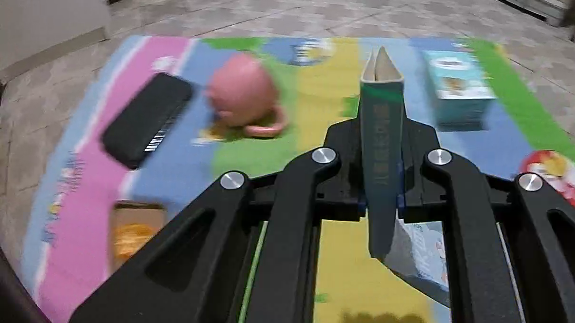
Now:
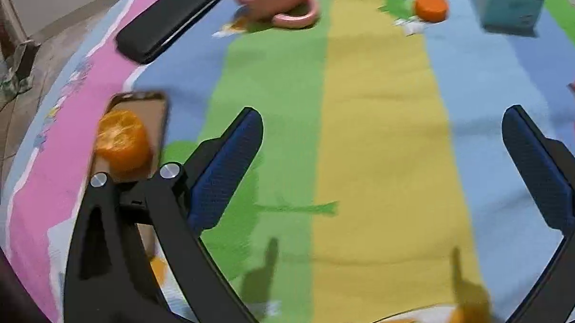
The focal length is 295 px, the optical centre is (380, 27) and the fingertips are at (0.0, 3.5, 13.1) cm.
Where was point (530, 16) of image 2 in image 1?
[480, 112]
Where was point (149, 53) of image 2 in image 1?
[136, 159]
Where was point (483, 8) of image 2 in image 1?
[436, 109]
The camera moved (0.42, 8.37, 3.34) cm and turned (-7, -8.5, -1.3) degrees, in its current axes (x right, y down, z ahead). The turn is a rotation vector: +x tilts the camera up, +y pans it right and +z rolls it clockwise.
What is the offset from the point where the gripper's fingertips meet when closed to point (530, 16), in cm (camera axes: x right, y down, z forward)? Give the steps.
Same point in image 1: (480, 112)
Lens distortion: too large to triangulate
Depth by eye ≈ 31.0 cm
Right of the camera ≈ 17.4 cm
Down from the camera ≈ -1.3 cm
Offset = (right, down, depth) - fingertips = (17.4, -1.3, 31.0) - (0.0, 3.5, 13.1) = (17.4, -4.8, 17.9) cm
Is that point where the fingertips would close? no
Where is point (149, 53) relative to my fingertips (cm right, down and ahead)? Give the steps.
Same point in image 1: (136, 159)
Lens distortion: too large to triangulate
Depth by eye ≈ 23.3 cm
Right of the camera ≈ -23.8 cm
Down from the camera ≈ 2.7 cm
Offset = (right, down, depth) - fingertips = (-23.8, 2.7, 23.3) - (0.0, 3.5, 13.1) = (-23.8, -0.8, 10.2) cm
Is that point where the fingertips would close? no
